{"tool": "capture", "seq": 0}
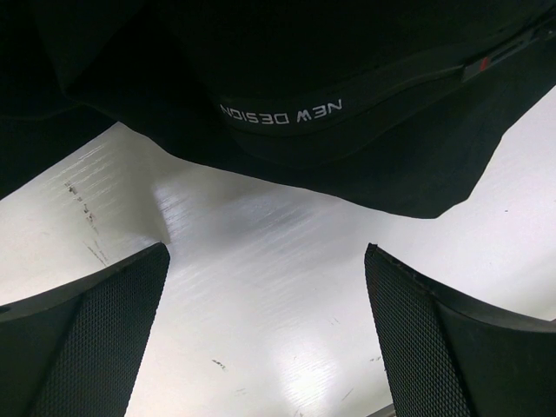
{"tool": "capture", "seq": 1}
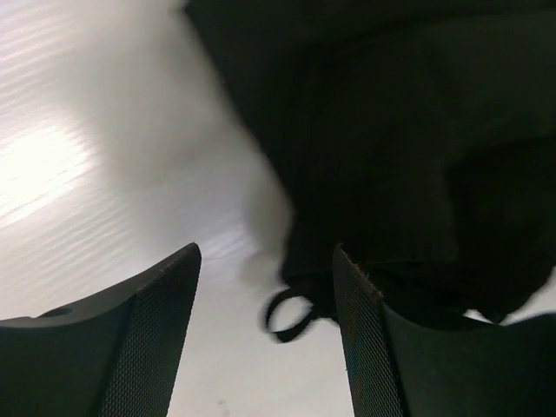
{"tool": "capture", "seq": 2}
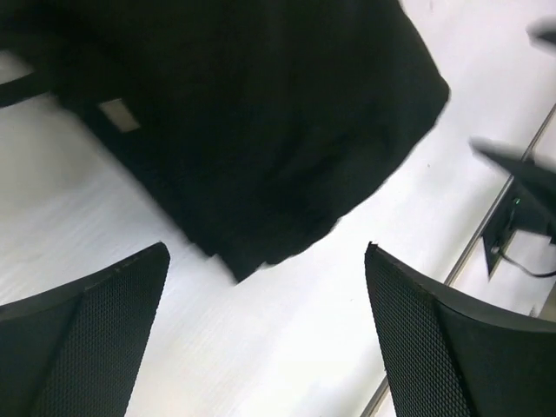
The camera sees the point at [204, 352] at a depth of 25 cm.
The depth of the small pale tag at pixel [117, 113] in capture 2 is 17 cm.
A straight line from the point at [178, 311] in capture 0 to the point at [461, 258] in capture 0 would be 18 cm long.
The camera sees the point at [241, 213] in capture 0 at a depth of 16 cm.
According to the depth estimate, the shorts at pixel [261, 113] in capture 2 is 19 cm from the camera.
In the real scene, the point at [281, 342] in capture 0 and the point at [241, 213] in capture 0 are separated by 10 cm, point to point.
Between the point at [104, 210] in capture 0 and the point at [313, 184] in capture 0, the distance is 9 cm.
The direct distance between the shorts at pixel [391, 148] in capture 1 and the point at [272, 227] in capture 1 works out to 8 cm.
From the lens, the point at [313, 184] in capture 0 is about 15 cm away.
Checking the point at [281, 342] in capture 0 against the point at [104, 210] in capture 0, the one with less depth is the point at [104, 210] in capture 0.
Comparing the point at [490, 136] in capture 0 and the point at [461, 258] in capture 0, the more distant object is the point at [461, 258] in capture 0.
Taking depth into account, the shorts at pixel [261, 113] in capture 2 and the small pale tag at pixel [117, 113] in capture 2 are 7 cm apart.
